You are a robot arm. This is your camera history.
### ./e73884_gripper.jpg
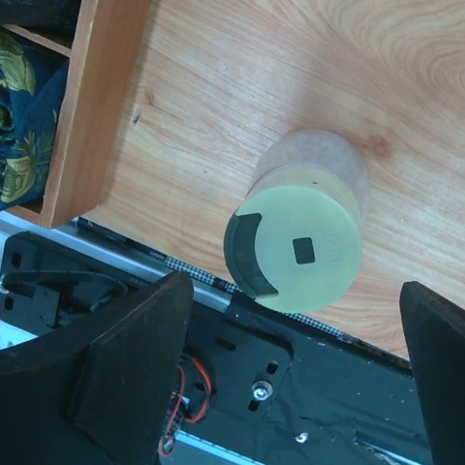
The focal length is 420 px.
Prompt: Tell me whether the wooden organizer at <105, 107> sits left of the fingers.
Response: yes

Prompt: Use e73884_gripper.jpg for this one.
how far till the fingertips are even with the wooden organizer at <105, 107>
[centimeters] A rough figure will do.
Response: 11 cm from the fingertips.

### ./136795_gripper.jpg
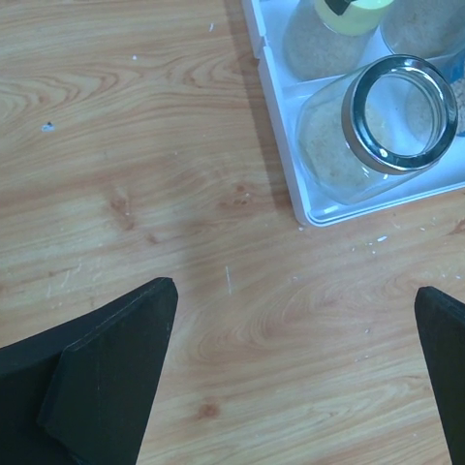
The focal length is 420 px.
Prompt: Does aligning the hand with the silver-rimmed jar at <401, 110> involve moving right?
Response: yes

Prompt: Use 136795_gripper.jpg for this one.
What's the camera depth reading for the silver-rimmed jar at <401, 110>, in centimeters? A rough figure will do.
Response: 25 cm, roughly.

